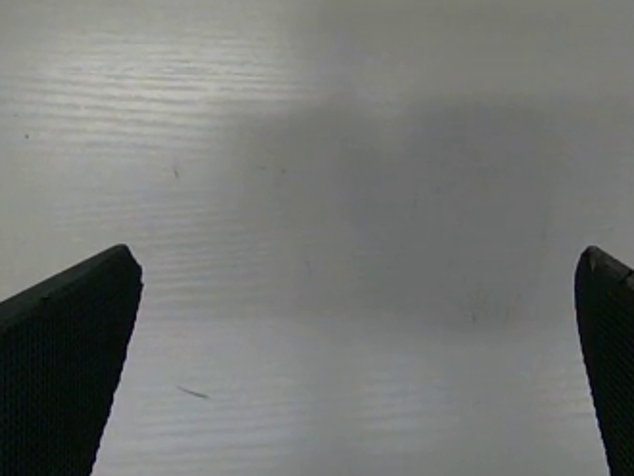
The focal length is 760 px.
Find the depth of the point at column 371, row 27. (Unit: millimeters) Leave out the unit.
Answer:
279
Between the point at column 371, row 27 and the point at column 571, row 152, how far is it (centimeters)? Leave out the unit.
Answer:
9.2
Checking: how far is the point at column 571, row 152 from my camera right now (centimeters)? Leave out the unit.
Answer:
28.8
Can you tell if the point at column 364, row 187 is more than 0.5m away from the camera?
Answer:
no
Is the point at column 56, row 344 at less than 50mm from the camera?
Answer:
no
